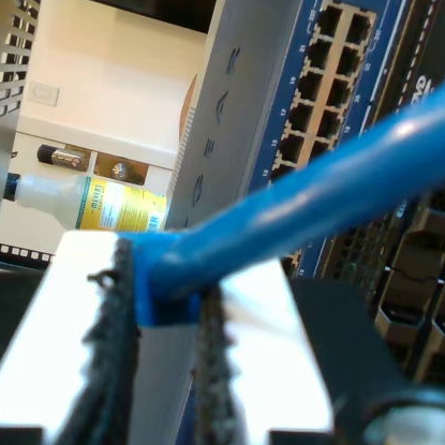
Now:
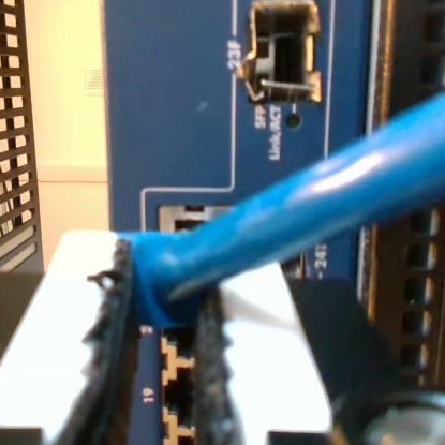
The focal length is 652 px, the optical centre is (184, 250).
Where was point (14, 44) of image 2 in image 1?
out of view
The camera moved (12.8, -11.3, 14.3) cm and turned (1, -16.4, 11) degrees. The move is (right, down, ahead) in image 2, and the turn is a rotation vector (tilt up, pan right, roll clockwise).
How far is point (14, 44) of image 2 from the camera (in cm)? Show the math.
Same point in image 1: out of view, so can't triangulate
Depth by eye ≈ 49.4 cm
